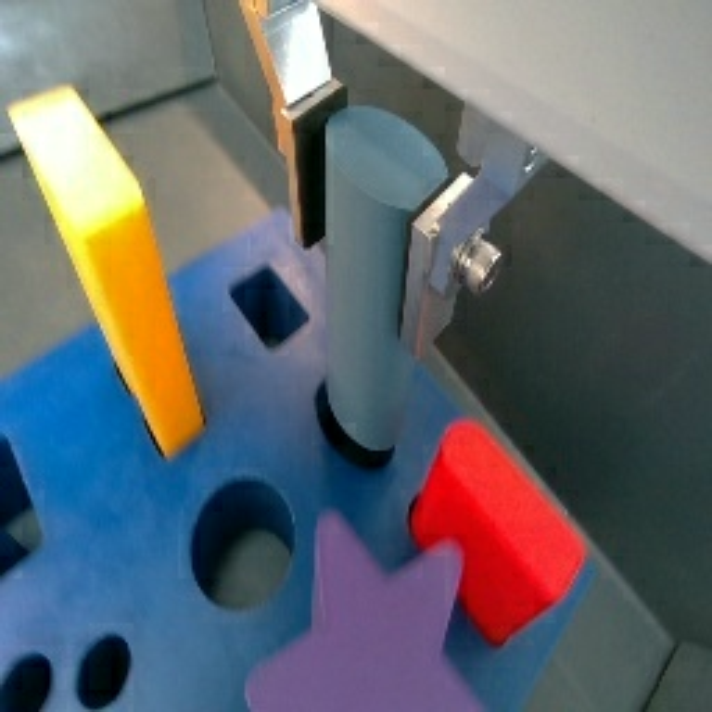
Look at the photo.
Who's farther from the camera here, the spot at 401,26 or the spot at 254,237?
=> That would be the spot at 254,237.
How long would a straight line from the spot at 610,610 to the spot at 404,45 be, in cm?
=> About 24.6 centimeters.
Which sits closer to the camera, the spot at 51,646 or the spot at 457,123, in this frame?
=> Going with the spot at 51,646.
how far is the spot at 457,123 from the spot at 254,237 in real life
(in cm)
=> Estimated: 12.9 centimeters.
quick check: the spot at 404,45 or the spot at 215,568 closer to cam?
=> The spot at 404,45 is closer.
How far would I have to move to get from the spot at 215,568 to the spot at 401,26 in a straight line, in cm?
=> Best guess: 20.6 centimeters.
